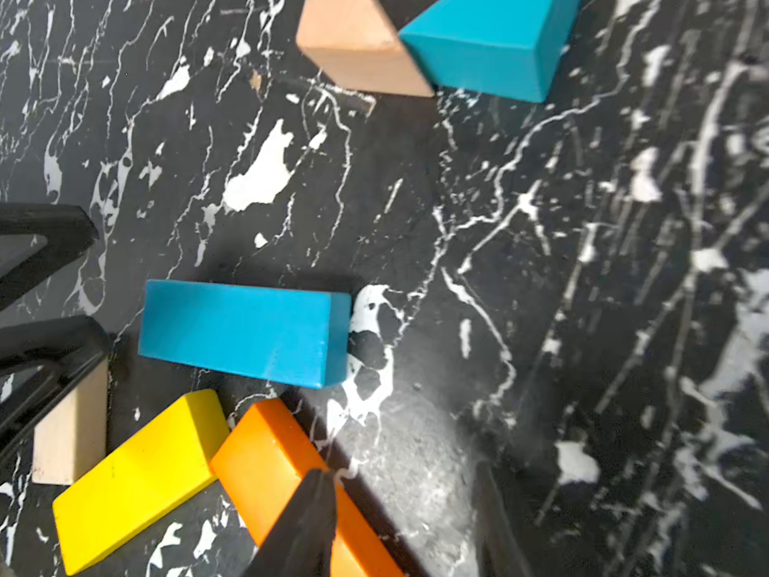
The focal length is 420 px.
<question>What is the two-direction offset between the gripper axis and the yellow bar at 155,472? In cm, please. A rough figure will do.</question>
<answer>left by 10, down by 5</answer>
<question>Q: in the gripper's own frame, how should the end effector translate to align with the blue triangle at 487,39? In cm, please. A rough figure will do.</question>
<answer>right by 2, up by 9</answer>
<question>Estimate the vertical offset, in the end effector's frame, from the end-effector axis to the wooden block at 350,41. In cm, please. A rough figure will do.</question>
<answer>up by 8</answer>
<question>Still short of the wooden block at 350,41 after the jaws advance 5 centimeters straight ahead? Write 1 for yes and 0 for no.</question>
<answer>1</answer>
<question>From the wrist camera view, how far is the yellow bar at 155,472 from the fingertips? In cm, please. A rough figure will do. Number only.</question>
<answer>12</answer>
